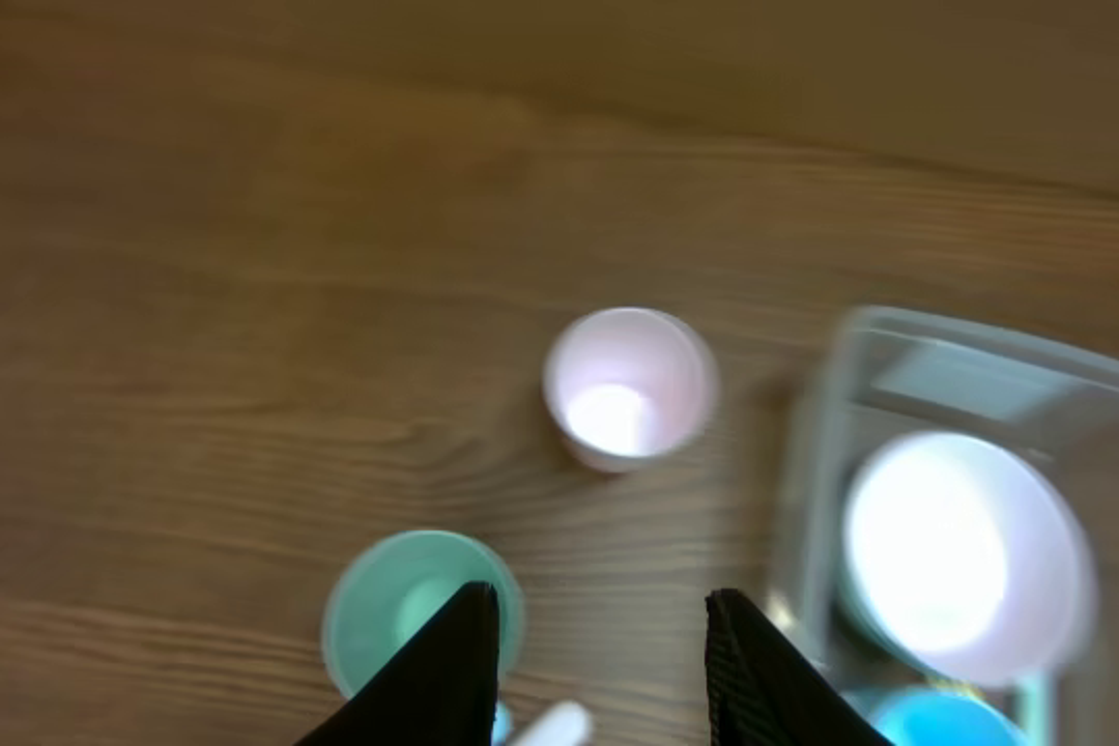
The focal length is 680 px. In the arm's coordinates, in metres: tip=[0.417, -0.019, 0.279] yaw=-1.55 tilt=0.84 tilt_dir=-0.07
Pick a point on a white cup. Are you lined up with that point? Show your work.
White cup: pixel (630, 365)
Going straight down, the gripper lands at: (551, 634)
Offset right in the image: about 0.037 m
Offset up in the image: about 0.135 m
Image right, in the arm's axes = (cos(yaw), sin(yaw)) = (cos(-1.55), sin(-1.55)) = (0.021, -1.000)
Image up, in the arm's axes = (-sin(yaw), cos(yaw)) = (1.000, 0.021)
Move = offset right * image right + offset up * image up = 0.037 * (0.021, -1.000) + 0.135 * (1.000, 0.021) = (0.136, -0.034) m
Goal = tip + move = (0.417, -0.019) + (0.136, -0.034) = (0.553, -0.053) m
Distance to move = sqrt(0.136^2 + (-0.034)^2) = 0.140 m
Lined up (within 0.02 m)? 0.140 >= 0.02, so no
